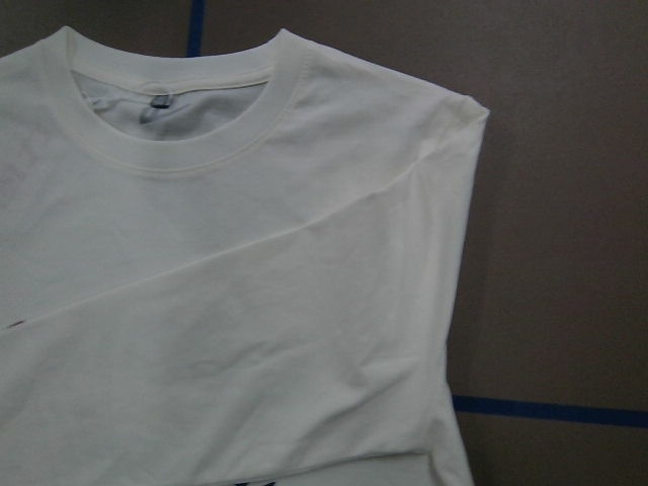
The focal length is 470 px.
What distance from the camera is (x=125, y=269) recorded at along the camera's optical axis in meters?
0.322

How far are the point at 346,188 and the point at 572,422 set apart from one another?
0.205 m

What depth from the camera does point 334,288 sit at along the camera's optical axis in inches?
11.98

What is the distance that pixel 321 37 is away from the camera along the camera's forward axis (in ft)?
1.079

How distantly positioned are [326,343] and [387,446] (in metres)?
0.073

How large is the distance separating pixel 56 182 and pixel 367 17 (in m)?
0.252

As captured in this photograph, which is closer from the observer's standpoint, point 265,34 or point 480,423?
point 480,423

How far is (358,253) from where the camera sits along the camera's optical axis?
1.018ft

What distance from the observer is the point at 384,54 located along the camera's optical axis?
1.061 ft

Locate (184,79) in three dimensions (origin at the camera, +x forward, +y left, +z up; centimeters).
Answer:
(33.7, 10.1, 11.7)

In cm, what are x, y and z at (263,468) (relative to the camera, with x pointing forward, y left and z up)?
(29.9, 3.9, -14.5)

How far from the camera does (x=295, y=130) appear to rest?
0.324 meters

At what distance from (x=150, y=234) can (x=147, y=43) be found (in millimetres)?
142

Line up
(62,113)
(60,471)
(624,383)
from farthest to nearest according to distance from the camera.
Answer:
(62,113) → (60,471) → (624,383)

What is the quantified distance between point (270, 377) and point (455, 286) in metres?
0.133

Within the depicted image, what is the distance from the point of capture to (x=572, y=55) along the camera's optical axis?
30.9cm

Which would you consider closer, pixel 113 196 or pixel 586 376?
pixel 586 376

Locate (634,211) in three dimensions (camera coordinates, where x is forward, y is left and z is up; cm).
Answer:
(29.7, -19.7, 1.9)

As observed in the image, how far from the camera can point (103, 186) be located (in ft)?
1.101

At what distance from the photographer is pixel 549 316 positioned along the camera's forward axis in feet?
0.975

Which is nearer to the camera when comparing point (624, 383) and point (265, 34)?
point (624, 383)

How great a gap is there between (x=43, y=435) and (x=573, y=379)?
35.1 cm

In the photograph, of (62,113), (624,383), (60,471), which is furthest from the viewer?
(62,113)
